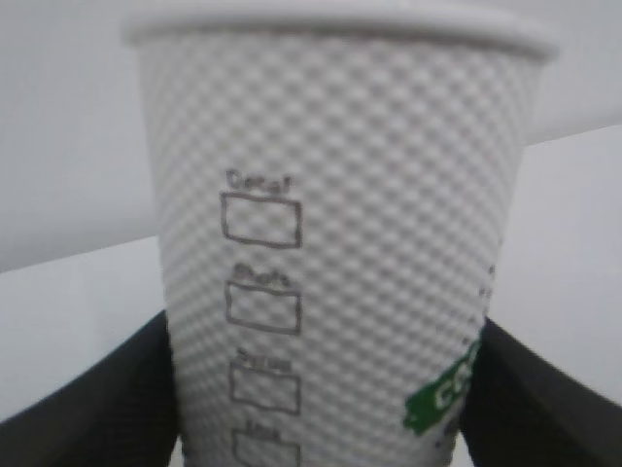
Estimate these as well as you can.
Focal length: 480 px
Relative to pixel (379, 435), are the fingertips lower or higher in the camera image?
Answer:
Higher
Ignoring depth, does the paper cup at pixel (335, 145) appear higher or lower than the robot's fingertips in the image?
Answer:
Higher
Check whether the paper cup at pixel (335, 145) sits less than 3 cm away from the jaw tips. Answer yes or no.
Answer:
No
